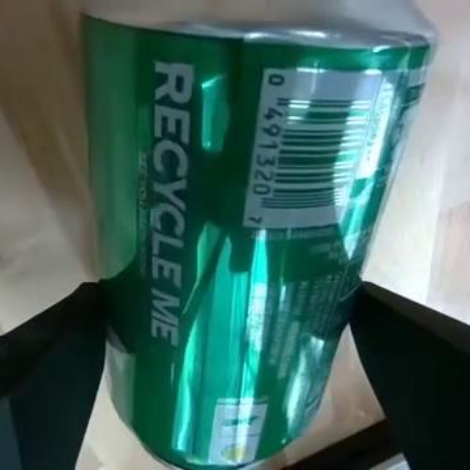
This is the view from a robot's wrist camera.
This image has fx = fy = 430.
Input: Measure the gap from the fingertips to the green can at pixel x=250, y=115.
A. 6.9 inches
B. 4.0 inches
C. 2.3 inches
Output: C
